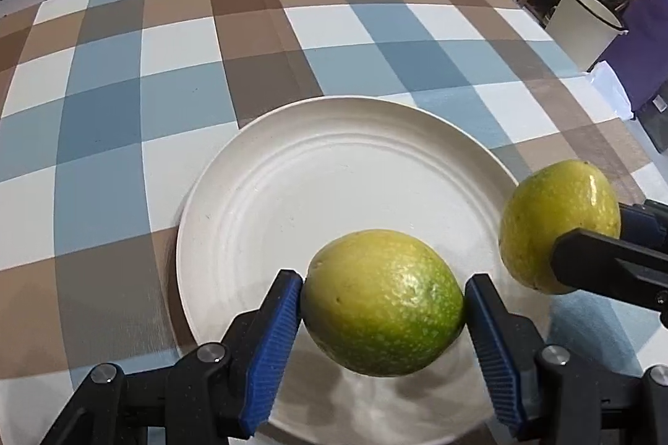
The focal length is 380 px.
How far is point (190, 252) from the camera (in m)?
0.157
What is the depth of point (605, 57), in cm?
120.5
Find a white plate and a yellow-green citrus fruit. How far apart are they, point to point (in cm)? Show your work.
White plate: pixel (326, 190), depth ≈ 21.6 cm
Yellow-green citrus fruit: pixel (385, 300), depth ≈ 9.9 cm
Difference across the image ≈ 4.3 cm
Depth difference = 21.6 - 9.9 = 11.7 cm
Straight-line distance = √(difference across the image² + depth difference²) = √(4.3² + 11.7²) = 12.5 cm
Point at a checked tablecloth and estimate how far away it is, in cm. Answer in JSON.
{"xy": [84, 116], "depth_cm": 20.1}
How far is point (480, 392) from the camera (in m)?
0.164
